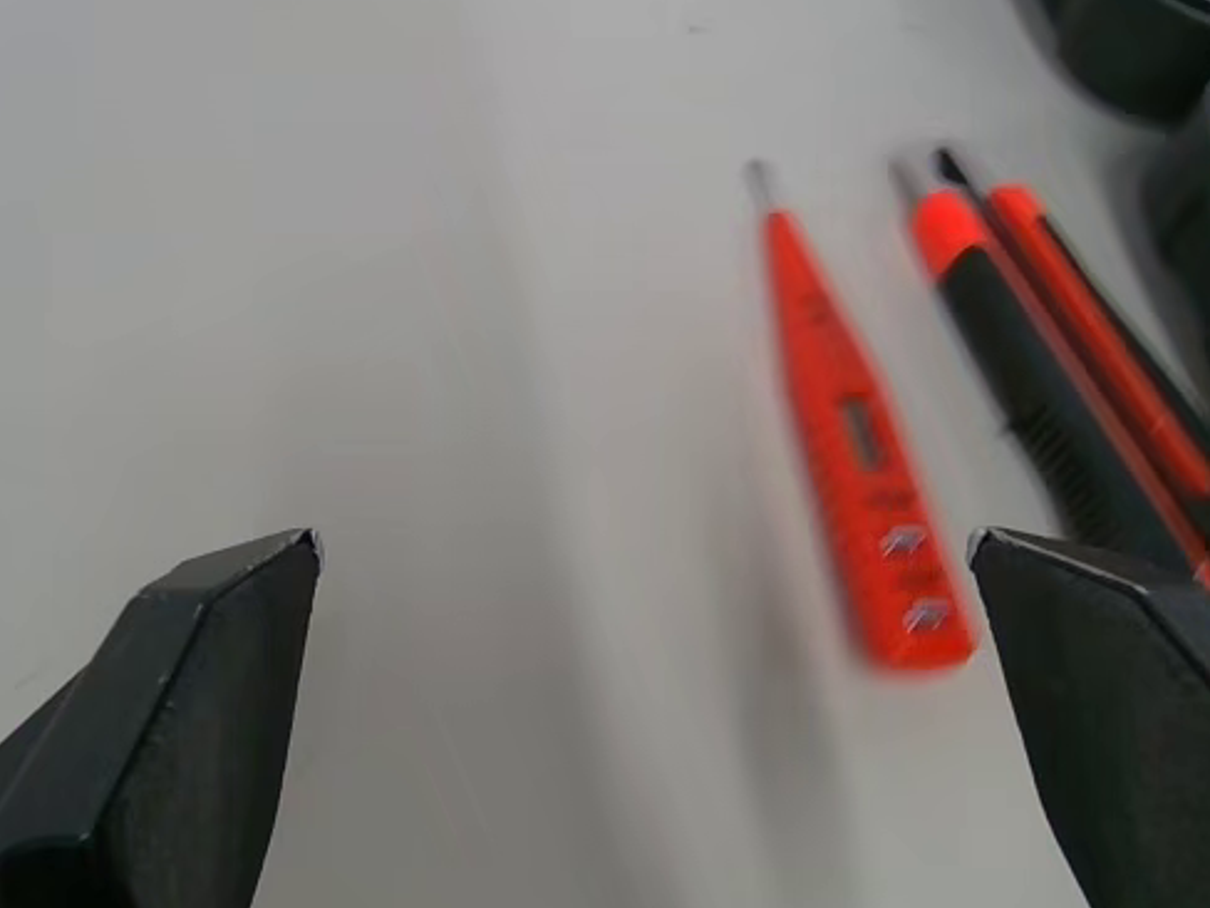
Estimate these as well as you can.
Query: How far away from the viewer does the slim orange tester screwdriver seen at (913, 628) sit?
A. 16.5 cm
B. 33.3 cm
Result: A
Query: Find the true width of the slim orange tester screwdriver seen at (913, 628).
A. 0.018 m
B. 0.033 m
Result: A
